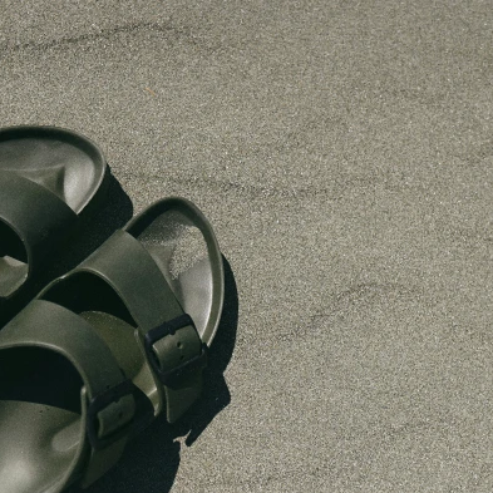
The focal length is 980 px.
(1) 6 centimeters wide hole, the buckle at (x=163, y=334) pass or not
Solution: Yes
